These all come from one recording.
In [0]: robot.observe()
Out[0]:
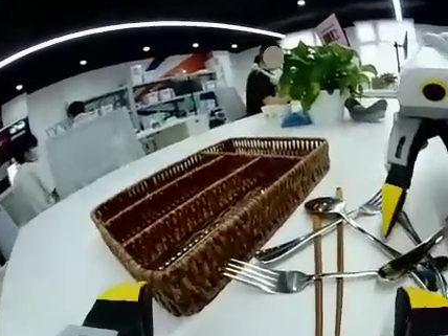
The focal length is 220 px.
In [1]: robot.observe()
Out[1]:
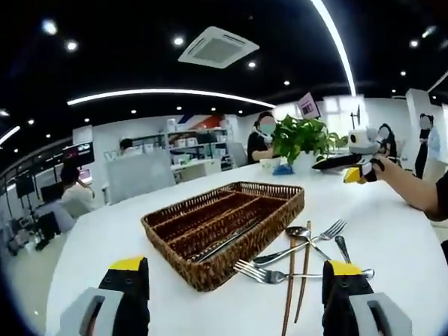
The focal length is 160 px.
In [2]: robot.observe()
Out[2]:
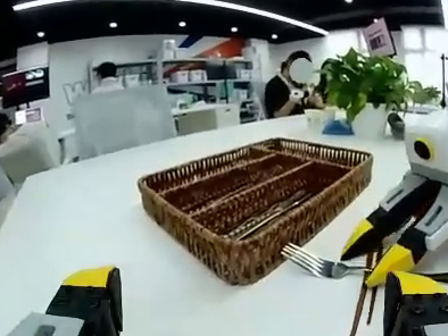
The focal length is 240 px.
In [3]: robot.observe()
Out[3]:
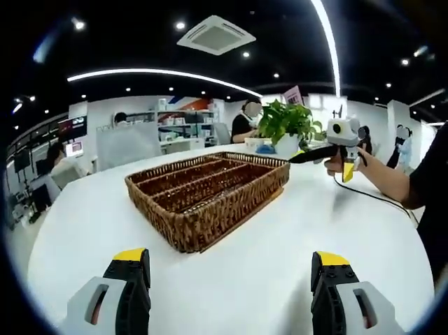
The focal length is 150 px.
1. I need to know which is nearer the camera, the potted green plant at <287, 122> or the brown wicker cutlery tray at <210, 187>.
brown wicker cutlery tray
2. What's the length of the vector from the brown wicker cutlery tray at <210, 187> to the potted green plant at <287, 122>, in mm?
580
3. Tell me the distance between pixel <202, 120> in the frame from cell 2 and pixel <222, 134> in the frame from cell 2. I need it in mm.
2178
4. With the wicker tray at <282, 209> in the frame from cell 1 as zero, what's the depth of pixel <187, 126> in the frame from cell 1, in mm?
4686
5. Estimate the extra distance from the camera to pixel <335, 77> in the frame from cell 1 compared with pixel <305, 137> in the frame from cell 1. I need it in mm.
2218
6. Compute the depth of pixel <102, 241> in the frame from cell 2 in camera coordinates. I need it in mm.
293
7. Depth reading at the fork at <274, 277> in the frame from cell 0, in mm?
166
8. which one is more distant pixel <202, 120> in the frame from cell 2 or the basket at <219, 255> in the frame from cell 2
pixel <202, 120> in the frame from cell 2
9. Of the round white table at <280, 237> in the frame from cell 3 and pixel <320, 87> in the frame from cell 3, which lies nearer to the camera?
round white table at <280, 237> in the frame from cell 3
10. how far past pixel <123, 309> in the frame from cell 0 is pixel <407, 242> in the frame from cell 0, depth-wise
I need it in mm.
71
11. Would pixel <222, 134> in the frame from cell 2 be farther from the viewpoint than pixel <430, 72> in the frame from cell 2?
No
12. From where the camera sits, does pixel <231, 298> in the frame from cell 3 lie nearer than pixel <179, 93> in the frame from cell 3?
Yes
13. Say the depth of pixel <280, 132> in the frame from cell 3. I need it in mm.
704
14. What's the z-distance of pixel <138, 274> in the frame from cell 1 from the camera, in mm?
68
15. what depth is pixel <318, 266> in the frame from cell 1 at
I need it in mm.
158
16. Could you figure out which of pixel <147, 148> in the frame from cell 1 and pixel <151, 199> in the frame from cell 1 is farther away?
pixel <147, 148> in the frame from cell 1
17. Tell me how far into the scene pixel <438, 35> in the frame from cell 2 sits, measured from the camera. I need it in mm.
2588
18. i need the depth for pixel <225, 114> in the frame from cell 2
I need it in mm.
3065
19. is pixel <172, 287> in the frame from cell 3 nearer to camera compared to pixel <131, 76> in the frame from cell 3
Yes
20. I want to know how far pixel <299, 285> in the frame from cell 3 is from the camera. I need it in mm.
102
